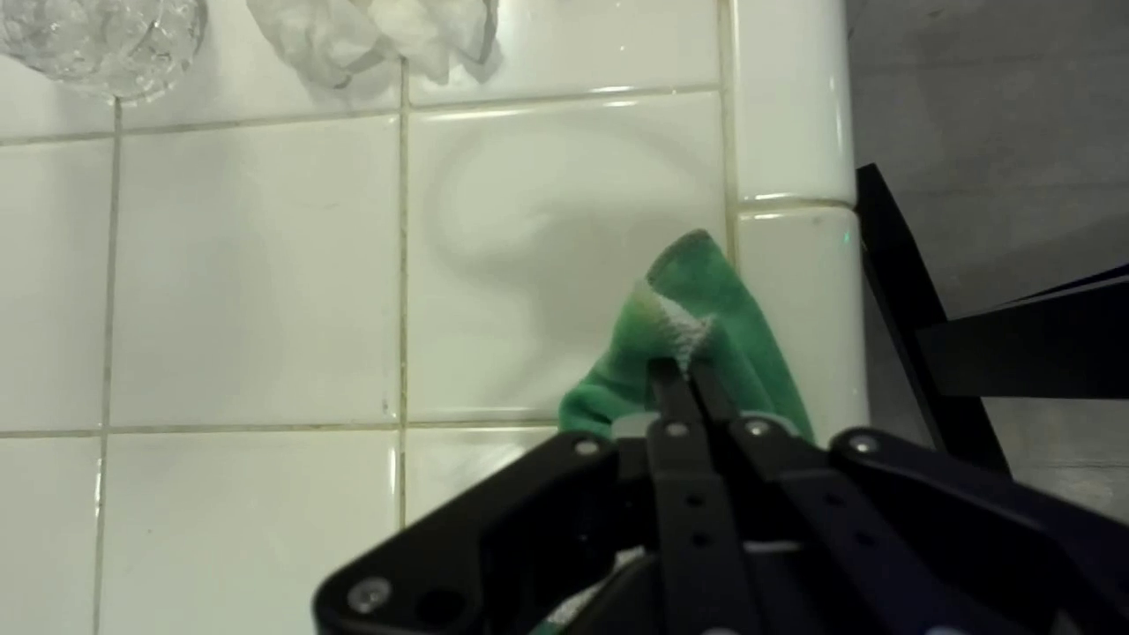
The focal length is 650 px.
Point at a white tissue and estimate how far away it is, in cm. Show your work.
Pixel: (331, 36)
Opposite edges: (271, 43), (483, 43)
Apparent span = 483 - 271 = 212 px
Physical span ≈ 7.6 cm
Depth = focal length · physical span / apparent span = 650 · 7.6 / 212 = 23.3 cm
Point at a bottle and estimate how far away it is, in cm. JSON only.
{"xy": [111, 47], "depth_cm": 22.1}
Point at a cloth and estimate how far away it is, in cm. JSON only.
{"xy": [691, 318], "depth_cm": 17.7}
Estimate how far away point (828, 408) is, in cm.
20.6
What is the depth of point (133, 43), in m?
0.226
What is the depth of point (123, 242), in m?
0.246
